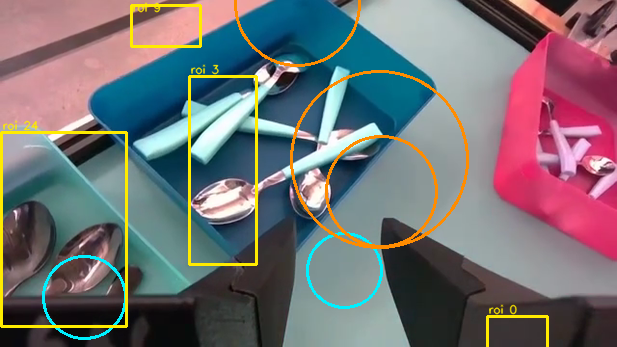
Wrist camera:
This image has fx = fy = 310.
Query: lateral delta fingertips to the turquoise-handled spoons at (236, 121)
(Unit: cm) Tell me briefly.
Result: Best guess: 8.1 centimetres left.
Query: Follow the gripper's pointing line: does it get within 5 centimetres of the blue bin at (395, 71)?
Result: No.
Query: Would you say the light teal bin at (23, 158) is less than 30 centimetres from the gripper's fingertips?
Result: Yes.
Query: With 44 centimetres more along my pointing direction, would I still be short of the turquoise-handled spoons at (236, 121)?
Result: No.
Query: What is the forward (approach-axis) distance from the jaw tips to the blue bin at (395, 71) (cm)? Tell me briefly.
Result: The blue bin at (395, 71) is 25.5 centimetres ahead.
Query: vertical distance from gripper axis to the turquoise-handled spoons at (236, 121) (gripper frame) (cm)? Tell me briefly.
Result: About 0.4 centimetres up.
